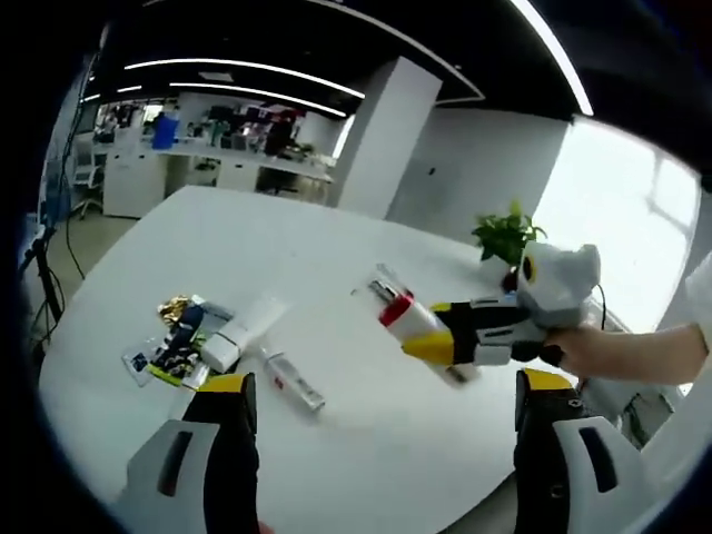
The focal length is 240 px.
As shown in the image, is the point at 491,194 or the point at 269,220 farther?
the point at 491,194

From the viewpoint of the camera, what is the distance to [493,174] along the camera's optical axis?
2384 millimetres

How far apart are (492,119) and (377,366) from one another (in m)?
3.28

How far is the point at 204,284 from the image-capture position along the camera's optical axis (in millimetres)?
330

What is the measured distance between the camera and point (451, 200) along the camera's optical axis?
287.3 cm

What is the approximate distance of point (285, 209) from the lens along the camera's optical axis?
2.762 feet

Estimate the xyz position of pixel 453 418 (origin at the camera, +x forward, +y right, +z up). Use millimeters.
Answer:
(288, 109, -213)

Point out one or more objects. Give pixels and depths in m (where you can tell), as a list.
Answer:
- desk [334, 255]: 0.639 m
- white tube [239, 334]: 0.250 m
- tabletop [334, 290]: 0.484 m
- clear bottle [293, 383]

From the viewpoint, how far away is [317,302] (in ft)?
1.40

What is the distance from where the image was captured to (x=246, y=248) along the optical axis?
48.7 cm

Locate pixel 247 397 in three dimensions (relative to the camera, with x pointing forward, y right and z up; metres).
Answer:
(0.077, -0.055, -0.051)

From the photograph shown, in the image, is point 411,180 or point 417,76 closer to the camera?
point 417,76

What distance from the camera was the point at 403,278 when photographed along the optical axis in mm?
669

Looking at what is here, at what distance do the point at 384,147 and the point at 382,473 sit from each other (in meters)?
2.89

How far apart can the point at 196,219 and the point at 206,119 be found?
194.99 inches

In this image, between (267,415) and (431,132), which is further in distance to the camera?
(431,132)

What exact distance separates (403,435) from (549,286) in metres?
0.24

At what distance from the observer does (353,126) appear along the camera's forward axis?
8.400 ft
